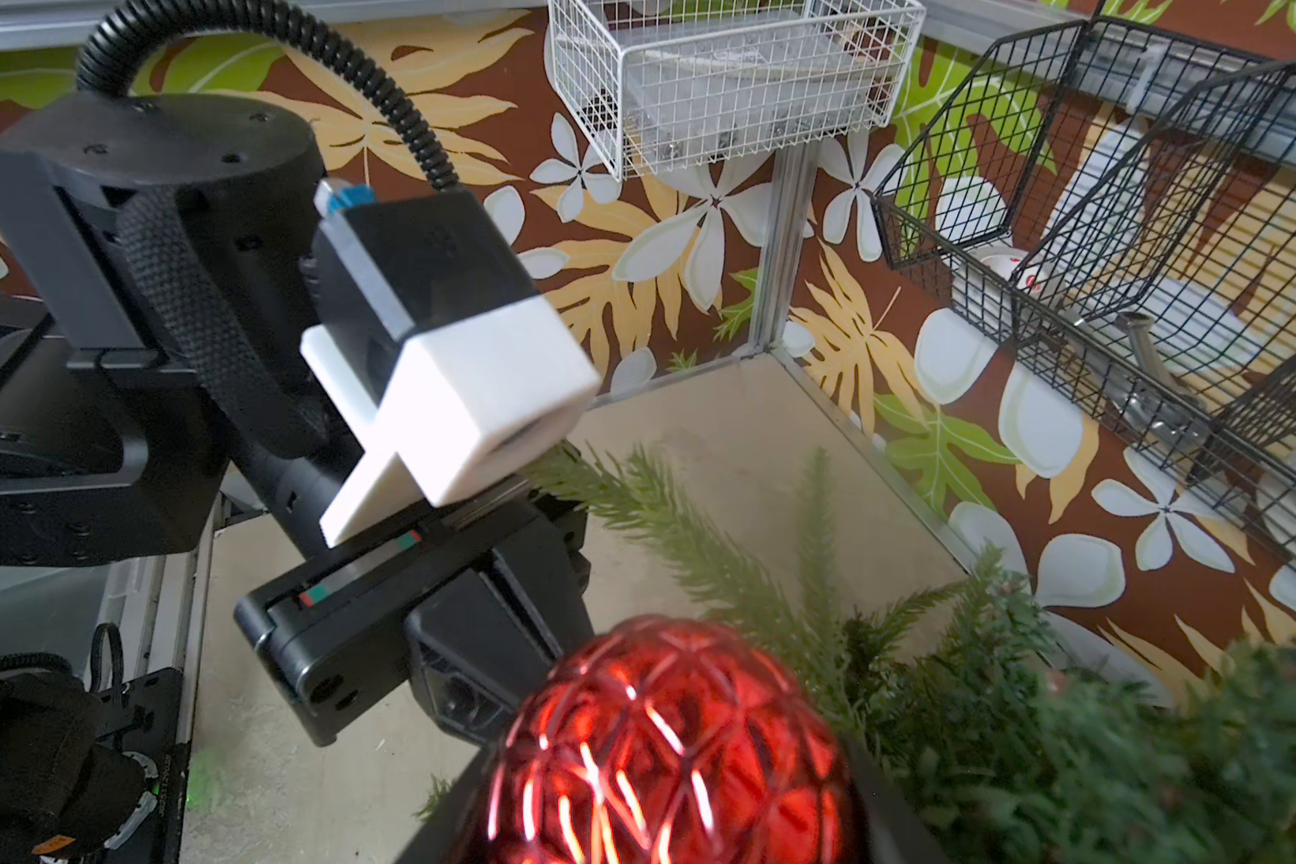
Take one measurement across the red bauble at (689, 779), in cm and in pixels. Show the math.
True span ≈ 4.8 cm
Endpoints: (489, 779), (851, 779)
Span in pixels = 851 − 489 = 362 px
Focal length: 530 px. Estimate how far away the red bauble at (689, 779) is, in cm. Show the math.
Depth = focal length × true span / span in pixels = 530 × 4.8 / 362 = 7.0 cm
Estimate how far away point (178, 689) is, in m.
0.46
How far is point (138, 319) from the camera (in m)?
0.14
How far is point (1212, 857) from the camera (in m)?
0.07
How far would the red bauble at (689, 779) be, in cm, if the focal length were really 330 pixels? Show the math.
Depth = focal length × true span / span in pixels = 330 × 4.8 / 362 = 4.4 cm
